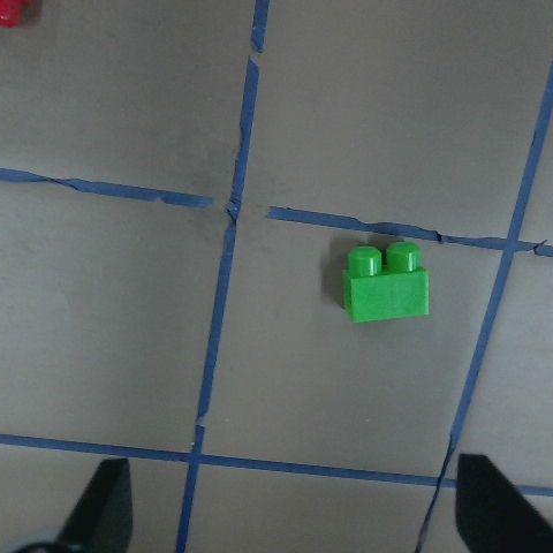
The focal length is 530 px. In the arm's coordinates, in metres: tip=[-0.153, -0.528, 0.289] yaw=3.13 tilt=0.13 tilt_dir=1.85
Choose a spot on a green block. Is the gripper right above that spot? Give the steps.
Green block: pixel (388, 285)
Where the gripper would land: (252, 268)
Gap right in the image ~ 0.109 m
Gap up in the image ~ -0.011 m
Image right, in the arm's axes = (cos(yaw), sin(yaw)) = (cos(3.13), sin(3.13)) = (-1.000, 0.012)
Image up, in the arm's axes = (-sin(yaw), cos(yaw)) = (-0.012, -1.000)
Move = gap right * image right + gap up * image up = 0.109 * (-1.000, 0.012) + (-0.011) * (-0.012, -1.000) = (-0.109, 0.012) m
New position = tip + move = (-0.153, -0.528) + (-0.109, 0.012) = (-0.262, -0.516) m
Length of the move = sqrt((-0.109)**2 + 0.012**2) = 0.110 m
Lined up (within 0.02 m)? 0.110 >= 0.02, so no
